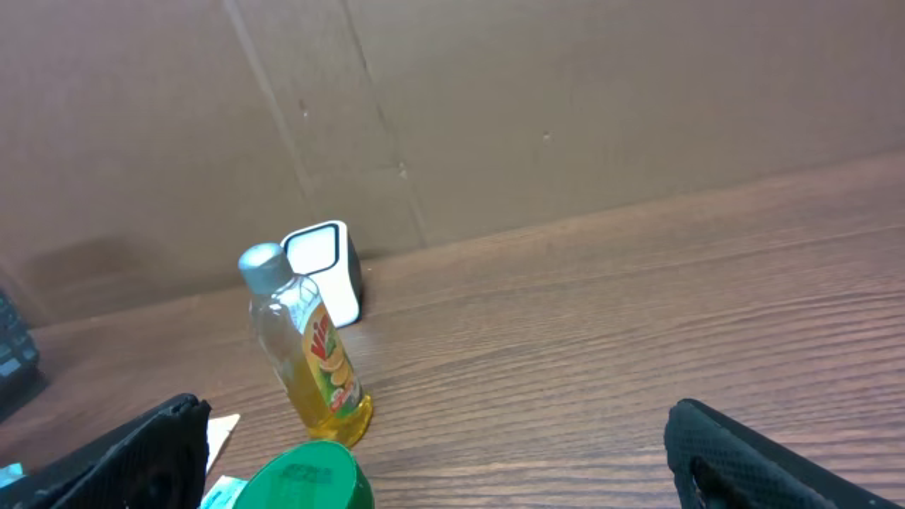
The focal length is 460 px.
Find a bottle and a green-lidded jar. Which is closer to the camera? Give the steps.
Bottle: pixel (293, 327), depth: about 31.4 cm
Green-lidded jar: pixel (313, 480), depth: about 22.6 cm
Depths: 22.6 < 31.4
Answer: green-lidded jar
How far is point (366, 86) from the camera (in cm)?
56.9
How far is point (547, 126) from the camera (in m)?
0.565
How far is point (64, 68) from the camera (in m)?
0.608
